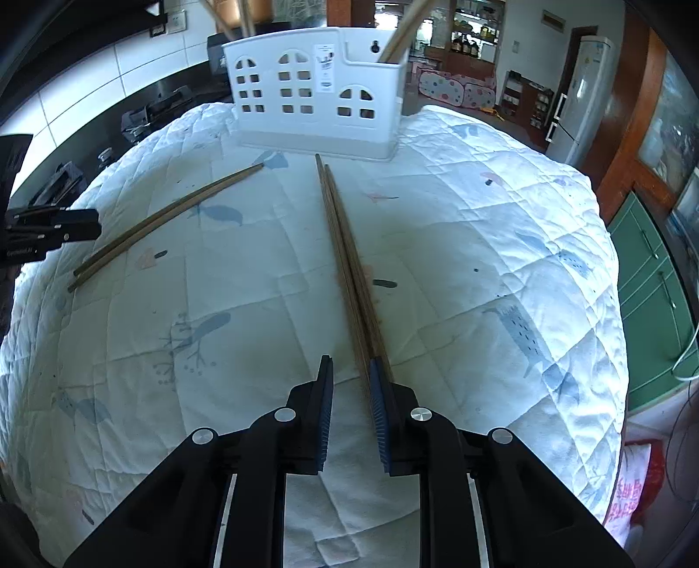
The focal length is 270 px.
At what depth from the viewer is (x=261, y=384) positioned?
0.428 feet

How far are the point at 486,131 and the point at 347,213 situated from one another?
0.918ft

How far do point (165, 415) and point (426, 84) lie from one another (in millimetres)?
4187

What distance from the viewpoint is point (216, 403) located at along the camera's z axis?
123 mm

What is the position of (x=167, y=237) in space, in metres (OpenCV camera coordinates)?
(-0.159, -0.053, 0.193)

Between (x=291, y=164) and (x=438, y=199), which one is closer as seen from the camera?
(x=438, y=199)

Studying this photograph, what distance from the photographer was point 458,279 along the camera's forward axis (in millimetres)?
168

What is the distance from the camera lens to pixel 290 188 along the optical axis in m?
0.224

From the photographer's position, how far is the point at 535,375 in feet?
0.427

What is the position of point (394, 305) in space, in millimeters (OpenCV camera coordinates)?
(27, 5, 158)

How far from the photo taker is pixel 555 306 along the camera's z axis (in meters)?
0.156

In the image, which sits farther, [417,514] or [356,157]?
[356,157]

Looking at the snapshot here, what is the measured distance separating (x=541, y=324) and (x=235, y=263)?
21.7cm

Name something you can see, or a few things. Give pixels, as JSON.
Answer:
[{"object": "fridge", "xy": [577, 101]}]

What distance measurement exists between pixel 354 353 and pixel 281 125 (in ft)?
0.828

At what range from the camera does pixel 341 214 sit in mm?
200

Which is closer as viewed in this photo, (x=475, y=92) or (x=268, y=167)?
(x=268, y=167)

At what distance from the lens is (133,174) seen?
0.908ft
